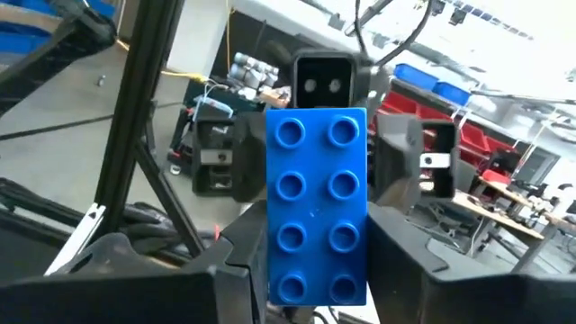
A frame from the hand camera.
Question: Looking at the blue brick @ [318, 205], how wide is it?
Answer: Around 2.9cm

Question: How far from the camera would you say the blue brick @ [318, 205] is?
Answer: Around 8.5cm

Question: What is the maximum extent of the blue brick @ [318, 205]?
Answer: Around 5.8cm

